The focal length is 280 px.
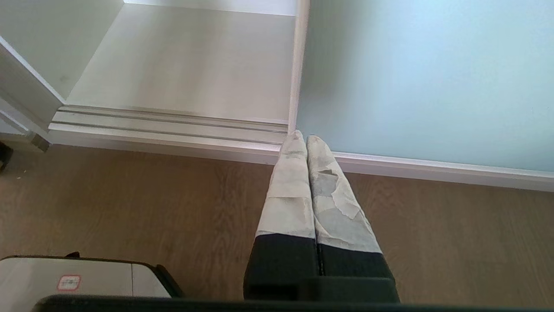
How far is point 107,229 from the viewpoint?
739mm

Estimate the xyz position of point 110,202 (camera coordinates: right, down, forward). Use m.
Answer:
(-0.469, 0.123, 0.774)

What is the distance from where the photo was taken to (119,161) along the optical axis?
83.4cm

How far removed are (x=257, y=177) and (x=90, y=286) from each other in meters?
0.475

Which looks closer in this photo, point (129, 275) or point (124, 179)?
point (129, 275)

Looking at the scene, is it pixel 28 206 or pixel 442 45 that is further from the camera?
pixel 28 206

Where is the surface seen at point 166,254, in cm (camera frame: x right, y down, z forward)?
(-28.8, 24.8, 71.5)

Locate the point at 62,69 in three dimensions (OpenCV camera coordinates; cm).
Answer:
(-63.8, -26.0, 81.6)

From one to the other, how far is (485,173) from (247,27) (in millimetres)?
898

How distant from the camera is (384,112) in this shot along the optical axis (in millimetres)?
603

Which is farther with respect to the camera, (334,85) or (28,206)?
(28,206)

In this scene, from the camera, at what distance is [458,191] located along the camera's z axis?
2.753 feet

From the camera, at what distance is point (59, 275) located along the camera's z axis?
0.451 m

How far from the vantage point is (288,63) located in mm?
928

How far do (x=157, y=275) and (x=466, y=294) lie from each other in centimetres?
73.2

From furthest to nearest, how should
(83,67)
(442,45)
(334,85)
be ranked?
(83,67) > (334,85) > (442,45)

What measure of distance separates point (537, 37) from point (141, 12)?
1155mm

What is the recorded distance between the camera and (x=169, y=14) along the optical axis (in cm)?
103.6

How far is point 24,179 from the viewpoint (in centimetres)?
79.6

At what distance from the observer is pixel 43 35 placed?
74.4 centimetres

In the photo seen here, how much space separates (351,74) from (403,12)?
13.7 cm

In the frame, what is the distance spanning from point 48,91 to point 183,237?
575mm

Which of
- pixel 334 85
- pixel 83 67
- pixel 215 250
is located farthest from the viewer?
pixel 83 67
